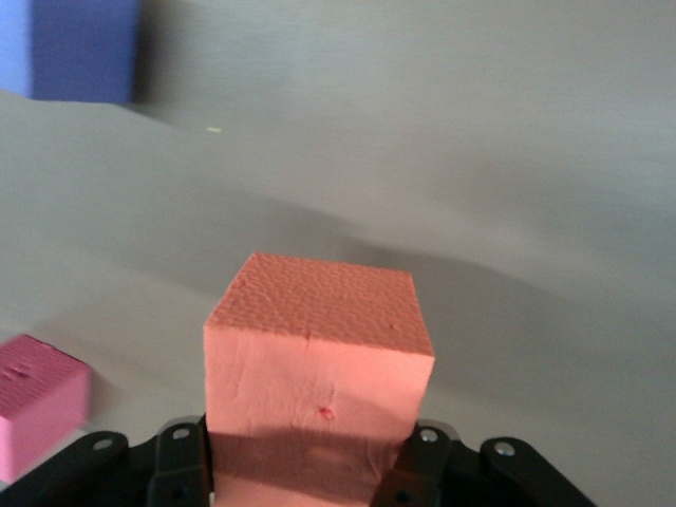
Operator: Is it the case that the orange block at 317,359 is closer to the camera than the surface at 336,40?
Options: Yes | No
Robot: Yes
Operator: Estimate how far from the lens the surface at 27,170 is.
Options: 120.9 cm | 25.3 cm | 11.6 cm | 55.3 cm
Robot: 25.3 cm
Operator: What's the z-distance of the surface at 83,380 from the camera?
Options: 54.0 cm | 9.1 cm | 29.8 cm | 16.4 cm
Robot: 29.8 cm
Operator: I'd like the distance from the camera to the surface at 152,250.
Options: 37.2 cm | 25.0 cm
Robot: 25.0 cm
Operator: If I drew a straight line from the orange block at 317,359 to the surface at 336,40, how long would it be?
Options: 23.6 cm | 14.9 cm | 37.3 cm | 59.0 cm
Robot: 14.9 cm
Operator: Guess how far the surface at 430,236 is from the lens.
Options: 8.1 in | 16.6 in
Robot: 8.1 in
